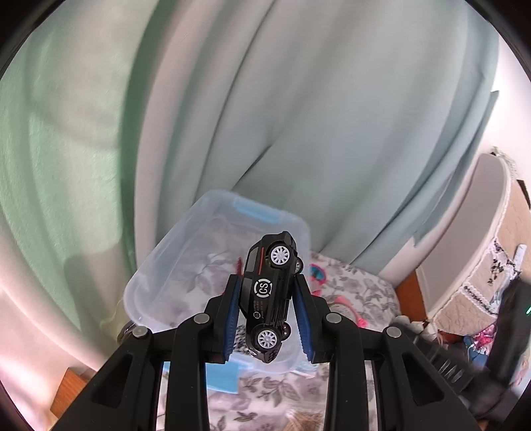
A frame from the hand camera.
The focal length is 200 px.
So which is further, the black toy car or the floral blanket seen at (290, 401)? The floral blanket.
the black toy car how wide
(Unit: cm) 2.6 cm.
